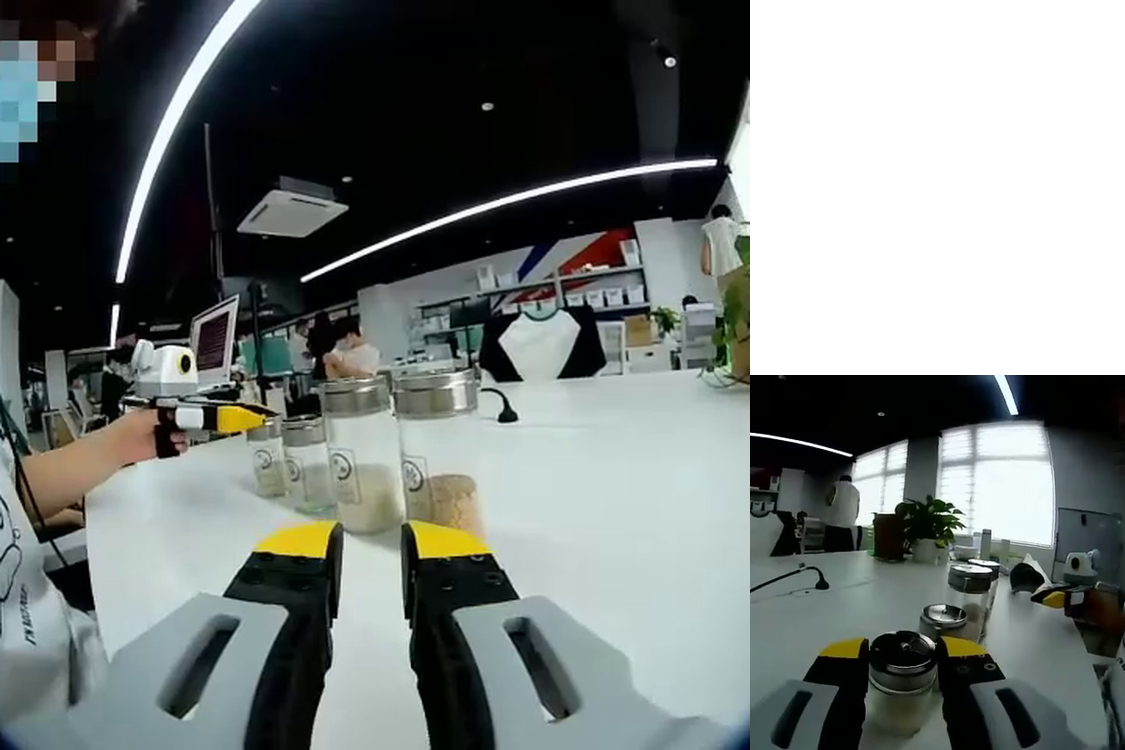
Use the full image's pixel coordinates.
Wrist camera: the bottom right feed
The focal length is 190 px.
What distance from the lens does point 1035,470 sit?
204.5 cm

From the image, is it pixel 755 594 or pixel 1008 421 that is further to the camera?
pixel 1008 421

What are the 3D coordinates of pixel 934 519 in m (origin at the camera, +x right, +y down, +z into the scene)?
(-0.011, -0.224, 0.969)

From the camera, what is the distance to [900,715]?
10.0cm

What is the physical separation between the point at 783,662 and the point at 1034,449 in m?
2.936

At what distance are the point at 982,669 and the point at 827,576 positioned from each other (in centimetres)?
59.7

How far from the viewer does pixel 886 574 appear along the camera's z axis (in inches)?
26.70

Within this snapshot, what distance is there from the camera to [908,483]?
304.1 cm

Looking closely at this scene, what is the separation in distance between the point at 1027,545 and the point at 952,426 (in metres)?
2.167

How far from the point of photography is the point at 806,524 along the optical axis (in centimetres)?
233.9

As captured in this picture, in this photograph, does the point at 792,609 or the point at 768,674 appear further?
the point at 792,609

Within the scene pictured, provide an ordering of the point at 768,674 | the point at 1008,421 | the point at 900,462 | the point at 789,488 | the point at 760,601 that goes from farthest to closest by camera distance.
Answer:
the point at 789,488 > the point at 900,462 > the point at 1008,421 > the point at 760,601 > the point at 768,674

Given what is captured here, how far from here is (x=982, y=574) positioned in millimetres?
216

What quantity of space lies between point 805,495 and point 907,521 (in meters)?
4.800

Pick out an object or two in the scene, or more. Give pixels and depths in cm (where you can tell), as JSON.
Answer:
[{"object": "potted plant", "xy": [927, 527], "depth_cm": 98.0}, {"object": "short glass seasoning bottle", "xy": [900, 682]}]

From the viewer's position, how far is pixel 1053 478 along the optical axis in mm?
1921

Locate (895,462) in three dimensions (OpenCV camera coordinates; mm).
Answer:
(-749, -1958, 3197)

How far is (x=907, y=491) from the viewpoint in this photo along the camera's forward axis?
3.061m
